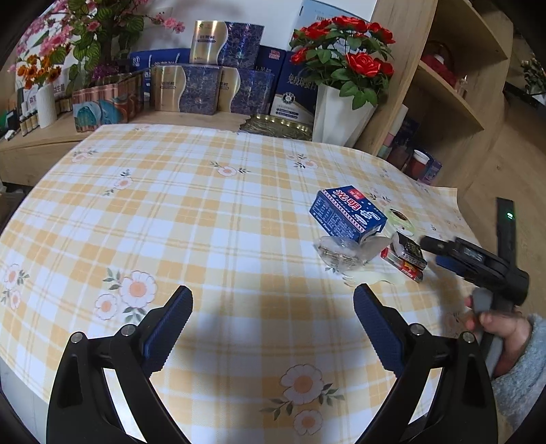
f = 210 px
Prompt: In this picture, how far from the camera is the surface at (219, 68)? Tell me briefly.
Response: Roughly 48.2 cm.

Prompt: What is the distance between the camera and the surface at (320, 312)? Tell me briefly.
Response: Roughly 19.8 cm.

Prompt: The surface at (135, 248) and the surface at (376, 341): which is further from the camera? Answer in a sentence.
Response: The surface at (135, 248) is the more distant one.

